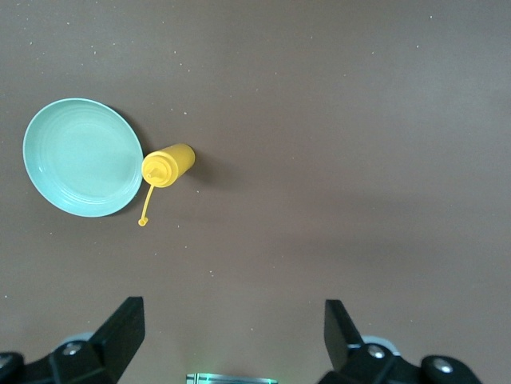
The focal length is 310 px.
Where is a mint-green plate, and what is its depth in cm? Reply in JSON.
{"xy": [82, 151], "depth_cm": 52.5}
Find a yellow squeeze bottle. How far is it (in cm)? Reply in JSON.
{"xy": [165, 164], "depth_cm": 38.6}
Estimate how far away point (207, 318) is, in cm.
61.5
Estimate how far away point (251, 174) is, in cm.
54.3
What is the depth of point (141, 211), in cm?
55.8
